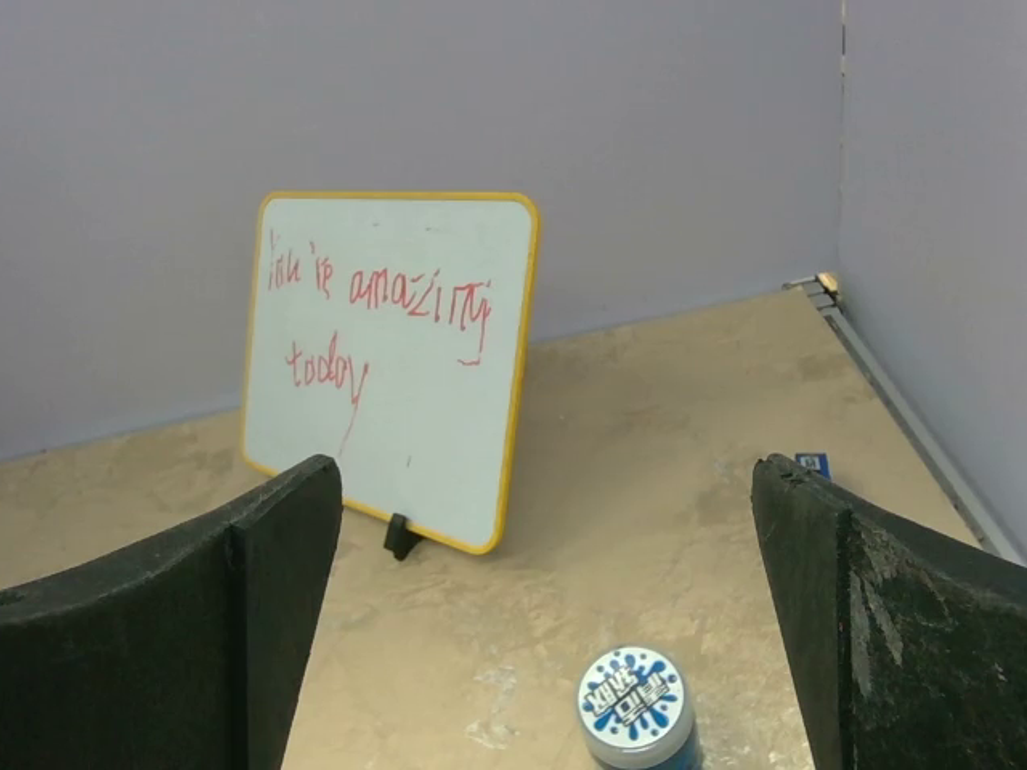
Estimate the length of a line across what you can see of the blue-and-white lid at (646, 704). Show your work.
Real size ≈ 5.9 cm
Edges: (582, 722), (687, 694)
Size in pixels = √((687 - 582)² + (722 - 694)²) = 109 px
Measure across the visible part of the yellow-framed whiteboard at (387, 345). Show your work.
Real size ≈ 27.8 cm
Edges: (372, 516), (401, 193)
Size in pixels = √((401 - 372)² + (516 - 193)²) = 324 px
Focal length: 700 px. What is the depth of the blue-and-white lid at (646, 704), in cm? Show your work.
Distance = focal length × real size / size in pixels = 700 × 5.9 / 109 = 37.9 cm
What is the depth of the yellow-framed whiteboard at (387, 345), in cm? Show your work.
Distance = focal length × real size / size in pixels = 700 × 27.8 / 324 = 60.1 cm
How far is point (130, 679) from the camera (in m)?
0.075
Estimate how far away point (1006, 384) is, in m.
0.480
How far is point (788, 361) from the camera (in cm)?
68.5
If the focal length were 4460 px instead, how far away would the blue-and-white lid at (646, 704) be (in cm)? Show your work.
Distance = focal length × real size / size in pixels = 4460 × 5.9 / 109 = 241.4 cm
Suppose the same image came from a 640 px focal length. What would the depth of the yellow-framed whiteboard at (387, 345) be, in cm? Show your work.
Distance = focal length × real size / size in pixels = 640 × 27.8 / 324 = 54.9 cm
